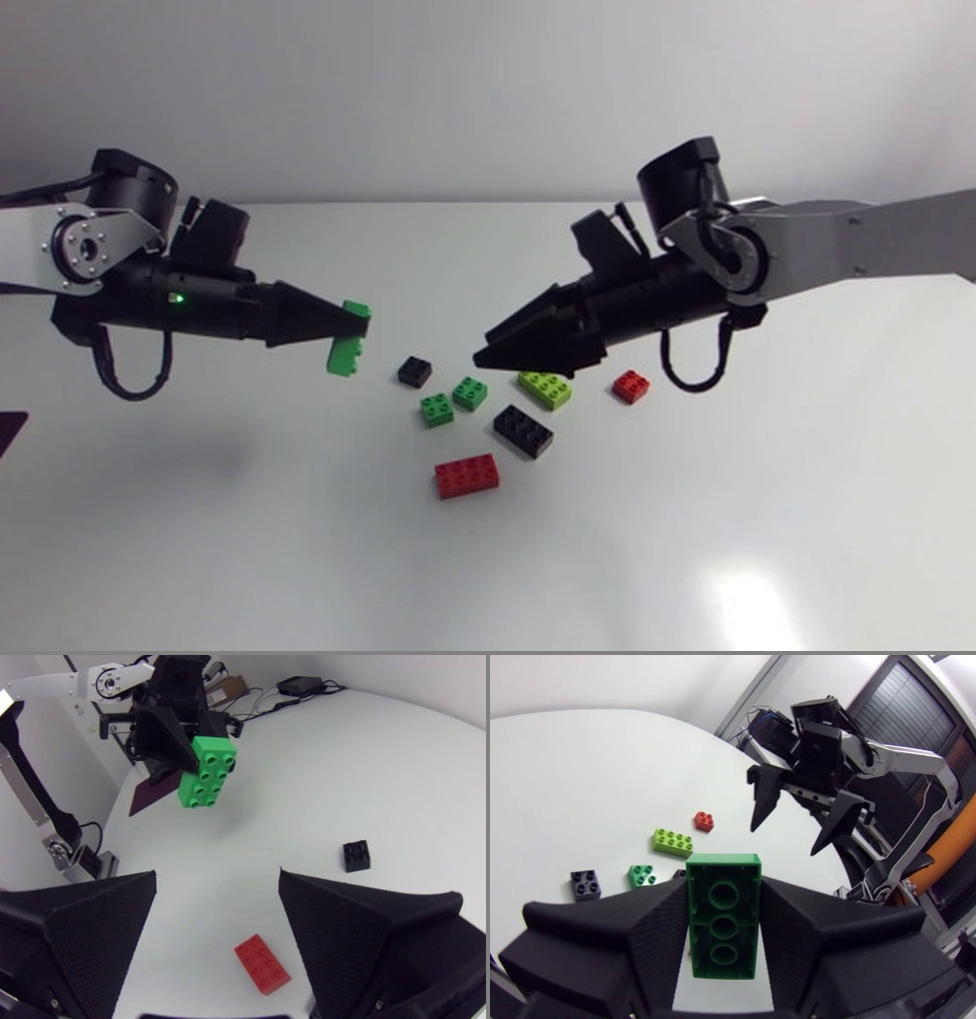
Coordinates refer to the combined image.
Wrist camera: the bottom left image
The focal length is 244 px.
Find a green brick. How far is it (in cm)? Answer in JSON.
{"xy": [206, 773], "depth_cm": 19.0}
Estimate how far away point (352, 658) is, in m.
0.62
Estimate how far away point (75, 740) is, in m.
2.24
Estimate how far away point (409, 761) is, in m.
0.33
